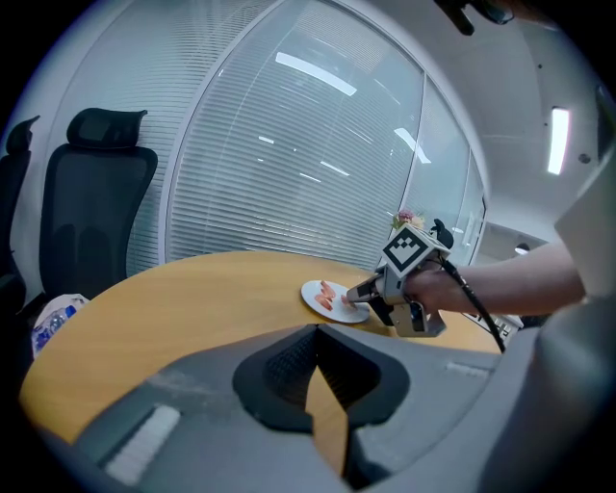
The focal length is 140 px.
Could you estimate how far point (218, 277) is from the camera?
0.259 m

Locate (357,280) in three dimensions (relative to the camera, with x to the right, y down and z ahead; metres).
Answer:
(0.166, 0.114, 0.486)

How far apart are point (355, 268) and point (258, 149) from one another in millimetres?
635

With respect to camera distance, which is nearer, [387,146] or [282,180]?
[282,180]

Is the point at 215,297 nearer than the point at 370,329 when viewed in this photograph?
Yes

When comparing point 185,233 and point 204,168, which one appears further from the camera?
point 185,233

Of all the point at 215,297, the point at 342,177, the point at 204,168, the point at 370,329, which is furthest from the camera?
the point at 342,177

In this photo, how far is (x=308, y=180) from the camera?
1.819 feet

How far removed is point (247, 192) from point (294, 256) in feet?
0.977

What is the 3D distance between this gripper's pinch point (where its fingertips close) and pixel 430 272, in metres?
0.172

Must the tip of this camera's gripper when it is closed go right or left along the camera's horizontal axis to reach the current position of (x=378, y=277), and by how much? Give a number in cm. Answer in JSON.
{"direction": "right", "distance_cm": 10.5}

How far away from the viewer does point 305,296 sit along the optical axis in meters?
0.276

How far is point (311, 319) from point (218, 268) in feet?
0.750

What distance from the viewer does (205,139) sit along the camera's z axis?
37.6cm

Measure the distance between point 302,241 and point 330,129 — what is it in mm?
502

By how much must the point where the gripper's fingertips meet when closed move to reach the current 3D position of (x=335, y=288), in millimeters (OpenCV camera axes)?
(55, 46, 238)

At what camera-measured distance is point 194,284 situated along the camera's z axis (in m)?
0.212

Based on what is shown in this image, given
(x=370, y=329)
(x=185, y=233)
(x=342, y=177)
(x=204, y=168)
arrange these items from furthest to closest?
(x=342, y=177), (x=185, y=233), (x=204, y=168), (x=370, y=329)

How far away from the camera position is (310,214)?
0.601 metres

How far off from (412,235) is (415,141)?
0.952m

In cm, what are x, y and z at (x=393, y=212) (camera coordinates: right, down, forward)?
(47.7, -20.7, 75.6)

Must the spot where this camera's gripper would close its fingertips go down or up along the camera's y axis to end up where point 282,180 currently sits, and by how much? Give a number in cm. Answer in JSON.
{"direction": "up", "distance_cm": 31.3}

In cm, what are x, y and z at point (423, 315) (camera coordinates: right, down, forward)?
(15.7, 9.3, 16.1)

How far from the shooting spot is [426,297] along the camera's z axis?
6.43 inches

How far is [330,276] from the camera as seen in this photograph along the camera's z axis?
1.461ft

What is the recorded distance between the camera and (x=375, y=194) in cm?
68.3

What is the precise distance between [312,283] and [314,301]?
7.2 centimetres
